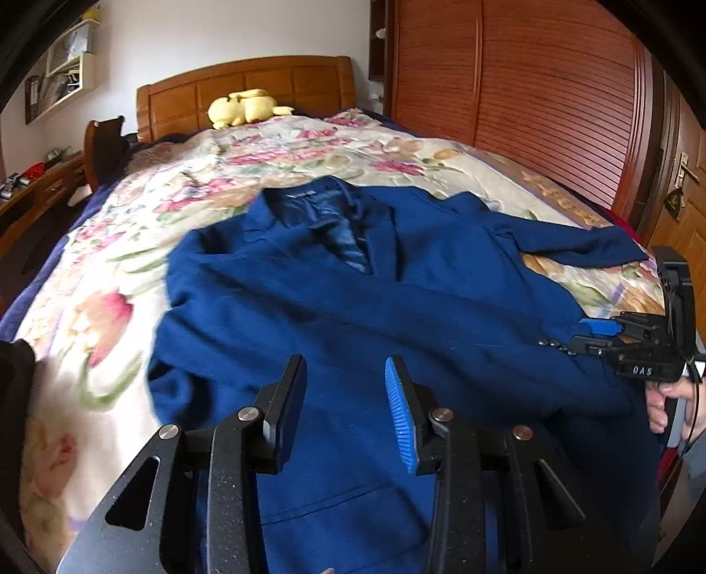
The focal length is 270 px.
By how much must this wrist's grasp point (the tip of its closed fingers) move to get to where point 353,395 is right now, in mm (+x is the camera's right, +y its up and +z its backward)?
(5, -30, -39)

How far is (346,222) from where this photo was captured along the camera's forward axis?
0.344 m

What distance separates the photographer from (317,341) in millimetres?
195

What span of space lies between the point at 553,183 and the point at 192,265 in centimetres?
81.0

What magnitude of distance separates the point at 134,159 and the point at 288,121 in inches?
32.27

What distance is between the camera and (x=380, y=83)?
1.498m

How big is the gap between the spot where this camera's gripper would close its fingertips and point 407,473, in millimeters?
77

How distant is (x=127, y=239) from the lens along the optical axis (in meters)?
0.390

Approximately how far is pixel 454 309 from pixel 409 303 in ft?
0.147

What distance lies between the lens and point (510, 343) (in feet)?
0.681

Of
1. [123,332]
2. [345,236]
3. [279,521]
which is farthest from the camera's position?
[345,236]

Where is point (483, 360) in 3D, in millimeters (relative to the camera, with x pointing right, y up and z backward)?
(108, -50, -191)

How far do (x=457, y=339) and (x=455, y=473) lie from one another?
7.06 inches

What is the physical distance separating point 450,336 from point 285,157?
2.450 ft

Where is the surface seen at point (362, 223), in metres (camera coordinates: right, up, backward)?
(0.024, 0.105, -0.381)

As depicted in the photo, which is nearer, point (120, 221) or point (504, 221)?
point (504, 221)

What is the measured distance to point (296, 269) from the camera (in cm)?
27.1

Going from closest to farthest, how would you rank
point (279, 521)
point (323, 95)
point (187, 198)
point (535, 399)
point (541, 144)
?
1. point (279, 521)
2. point (535, 399)
3. point (187, 198)
4. point (541, 144)
5. point (323, 95)

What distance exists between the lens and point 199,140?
1027mm

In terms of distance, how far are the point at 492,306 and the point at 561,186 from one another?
739mm

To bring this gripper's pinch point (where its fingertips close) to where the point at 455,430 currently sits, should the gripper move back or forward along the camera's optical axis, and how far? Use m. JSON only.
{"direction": "back", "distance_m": 0.063}

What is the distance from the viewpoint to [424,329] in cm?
22.5

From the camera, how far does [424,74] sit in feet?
3.171

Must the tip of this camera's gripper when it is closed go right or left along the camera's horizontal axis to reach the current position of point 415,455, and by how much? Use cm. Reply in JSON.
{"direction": "right", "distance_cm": 2.0}

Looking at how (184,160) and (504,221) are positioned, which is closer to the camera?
(504,221)

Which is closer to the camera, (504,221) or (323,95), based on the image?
(504,221)

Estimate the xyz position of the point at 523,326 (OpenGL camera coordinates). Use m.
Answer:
(0.172, -0.029, -0.223)
